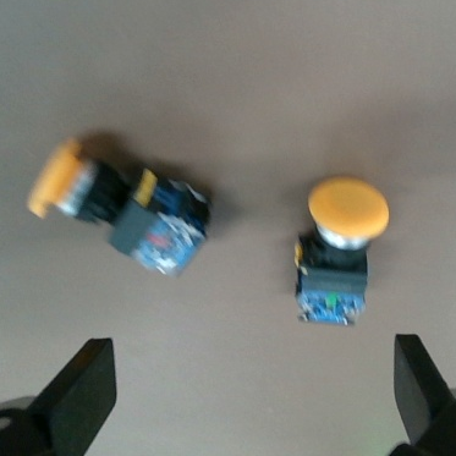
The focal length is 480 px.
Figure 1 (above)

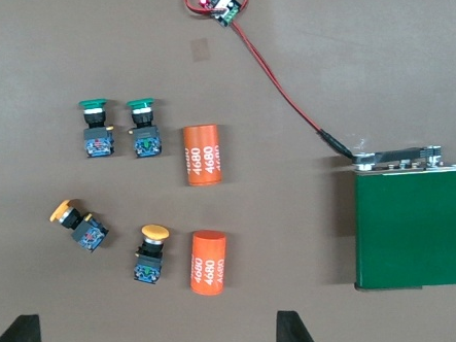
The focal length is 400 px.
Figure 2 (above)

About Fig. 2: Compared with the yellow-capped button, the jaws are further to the right in the image.
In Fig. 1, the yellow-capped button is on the right.
